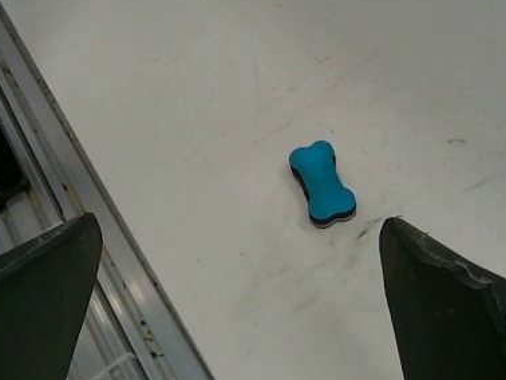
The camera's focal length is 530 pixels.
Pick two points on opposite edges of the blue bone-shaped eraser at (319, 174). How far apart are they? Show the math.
Real size ≈ 7.1 cm
Endpoints: (308, 145), (337, 220)
Size in the image = √((337 − 308)² + (220 − 145)²) = 80 px
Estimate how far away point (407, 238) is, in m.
0.125
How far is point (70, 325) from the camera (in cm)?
12.7
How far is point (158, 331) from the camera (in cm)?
42.2
